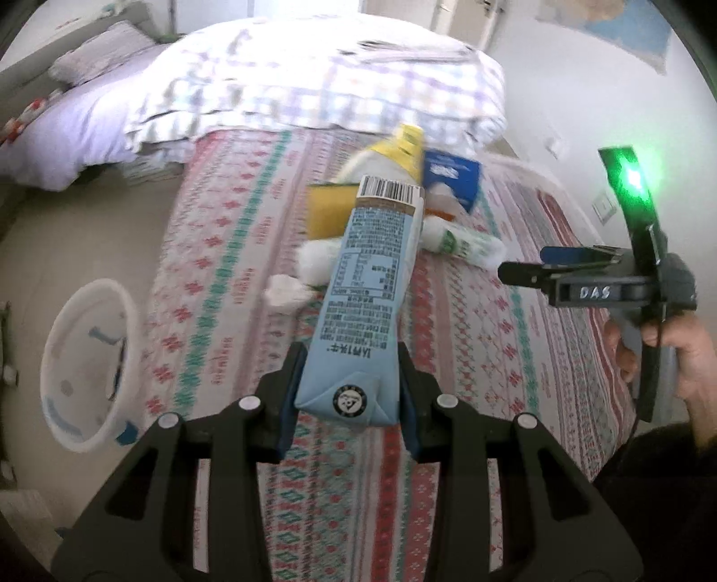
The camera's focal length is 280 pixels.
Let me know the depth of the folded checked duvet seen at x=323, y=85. 321 mm.
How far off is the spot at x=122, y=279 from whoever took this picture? 531 mm.
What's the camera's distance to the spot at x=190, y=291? 220 mm.
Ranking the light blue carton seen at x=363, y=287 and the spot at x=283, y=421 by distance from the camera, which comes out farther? The light blue carton seen at x=363, y=287.
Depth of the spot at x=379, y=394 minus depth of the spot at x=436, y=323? -158 mm.
